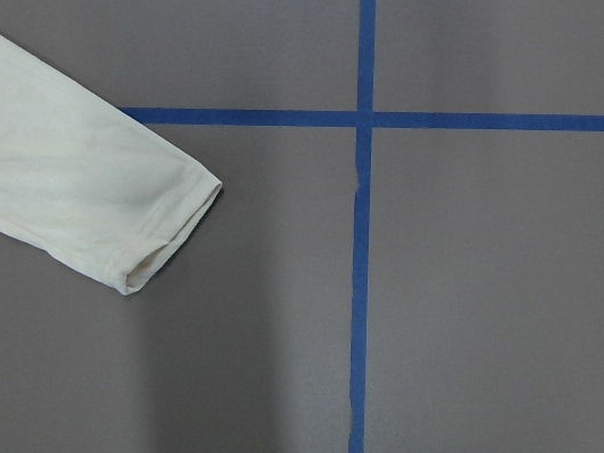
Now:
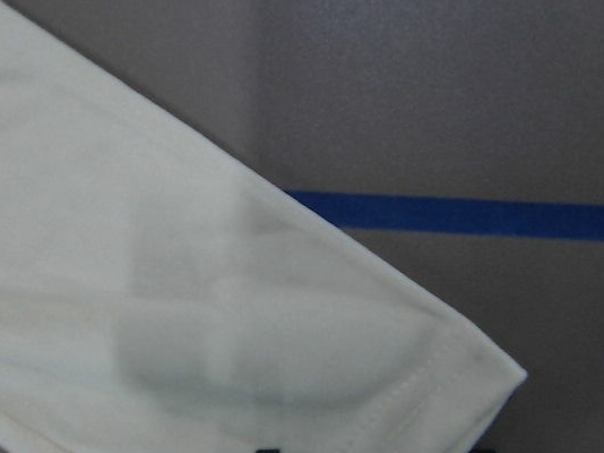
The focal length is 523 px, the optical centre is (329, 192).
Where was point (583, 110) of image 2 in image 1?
[251, 66]
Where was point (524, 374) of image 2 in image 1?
[224, 184]
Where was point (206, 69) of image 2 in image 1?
[78, 50]
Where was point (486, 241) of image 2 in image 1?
[210, 128]
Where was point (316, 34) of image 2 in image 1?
[129, 33]
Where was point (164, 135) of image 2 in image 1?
[59, 82]
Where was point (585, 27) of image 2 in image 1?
[252, 28]
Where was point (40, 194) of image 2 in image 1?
[1, 112]
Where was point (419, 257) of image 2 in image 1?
[180, 136]
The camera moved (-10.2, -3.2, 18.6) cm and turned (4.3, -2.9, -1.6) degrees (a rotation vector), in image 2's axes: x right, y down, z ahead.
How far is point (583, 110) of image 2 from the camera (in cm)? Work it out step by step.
In image 1: (251, 66)
Lens distortion: small
With the camera's turn undone = (251, 66) rotated by (-4.3, 2.9, 1.6) degrees = (282, 106)
Parallax in x = 282 - 583 = -301 px
Pixels from centre = 282 - 329 = -47 px
Depth = (focal length * move right - pixels from centre * move ahead) / parallax = (523 * (-10.2) - (-47) * 18.6) / (-301) = (-5334.6 - (-874.2)) / (-301) = -4460.4 / (-301) = 14.8 cm
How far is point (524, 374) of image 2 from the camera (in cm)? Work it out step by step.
In image 1: (224, 184)
Lens distortion: small
With the camera's turn undone = (224, 184) rotated by (-4.3, 2.9, 1.6) degrees = (251, 221)
Parallax in x = 251 - 524 = -273 px
Pixels from centre = 251 - 329 = -78 px
Depth = (focal length * move right - pixels from centre * move ahead) / parallax = (523 * (-10.2) - (-78) * 18.6) / (-273) = (-5334.6 - (-1450.8)) / (-273) = -3883.8 / (-273) = 14.2 cm
